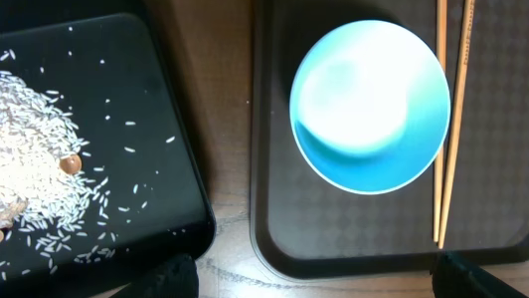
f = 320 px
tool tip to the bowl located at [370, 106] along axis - 19 centimetres
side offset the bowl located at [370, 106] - 5 centimetres to the right
